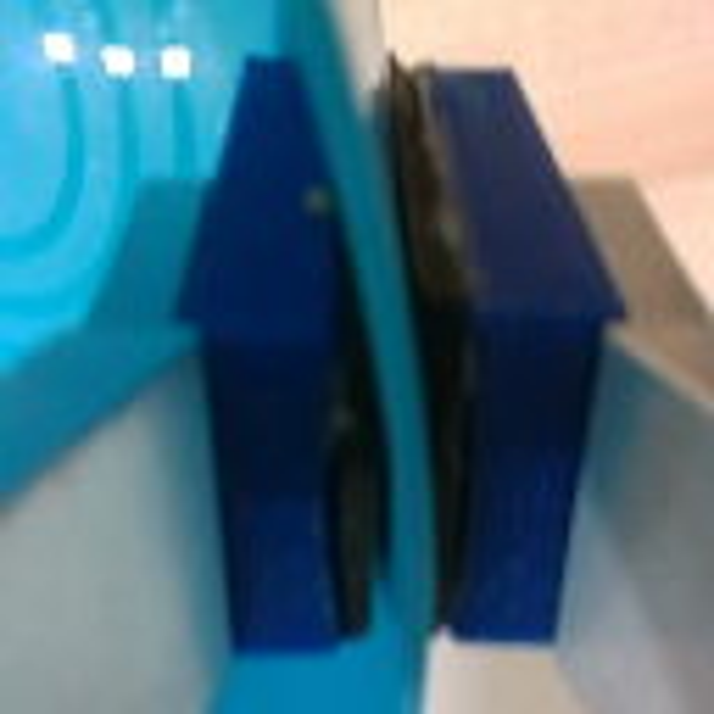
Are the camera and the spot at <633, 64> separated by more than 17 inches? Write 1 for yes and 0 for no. 0
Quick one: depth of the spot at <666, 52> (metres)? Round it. About 0.26 metres
